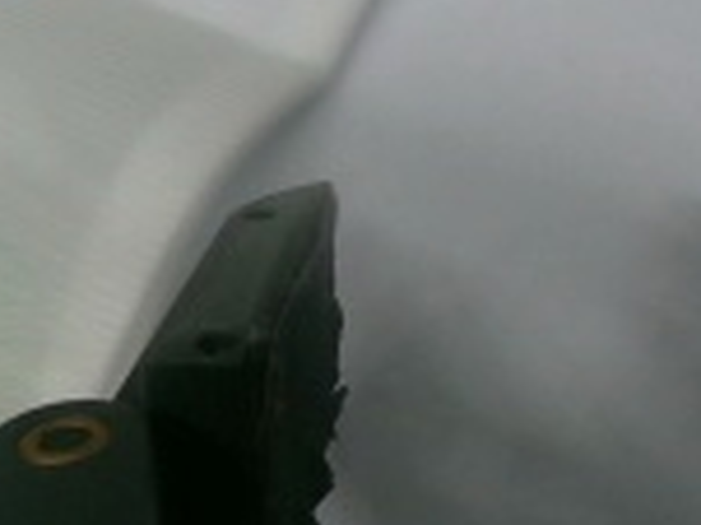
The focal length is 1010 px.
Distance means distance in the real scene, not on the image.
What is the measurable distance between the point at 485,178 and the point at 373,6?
0.100 feet

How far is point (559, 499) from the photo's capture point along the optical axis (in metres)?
0.111

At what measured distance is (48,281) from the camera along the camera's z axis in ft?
0.410

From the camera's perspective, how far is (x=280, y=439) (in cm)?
7.6

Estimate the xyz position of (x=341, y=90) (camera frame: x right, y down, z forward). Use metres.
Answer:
(-0.001, -0.023, 0.134)

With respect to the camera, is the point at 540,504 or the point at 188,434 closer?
the point at 188,434

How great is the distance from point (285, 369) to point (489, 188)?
56 mm

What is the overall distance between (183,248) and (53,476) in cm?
6.0

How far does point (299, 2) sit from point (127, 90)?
0.026 meters

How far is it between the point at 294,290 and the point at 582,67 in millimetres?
69

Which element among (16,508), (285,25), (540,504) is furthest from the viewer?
(285,25)

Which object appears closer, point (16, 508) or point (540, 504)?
point (16, 508)

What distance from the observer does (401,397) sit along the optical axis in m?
0.117

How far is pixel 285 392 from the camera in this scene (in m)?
0.078

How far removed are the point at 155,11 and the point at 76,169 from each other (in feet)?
0.086

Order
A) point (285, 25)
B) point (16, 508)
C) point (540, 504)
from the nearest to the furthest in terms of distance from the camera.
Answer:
1. point (16, 508)
2. point (540, 504)
3. point (285, 25)

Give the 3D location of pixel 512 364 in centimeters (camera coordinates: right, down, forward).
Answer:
(1.9, 1.2, 11.8)

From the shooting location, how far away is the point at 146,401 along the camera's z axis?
0.242 feet

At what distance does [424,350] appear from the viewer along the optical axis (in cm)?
11.9

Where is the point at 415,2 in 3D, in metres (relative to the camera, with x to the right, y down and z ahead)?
(0.009, -0.036, 0.139)

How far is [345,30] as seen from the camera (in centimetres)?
13.8

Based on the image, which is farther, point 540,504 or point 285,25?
point 285,25

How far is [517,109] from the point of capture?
0.430 feet
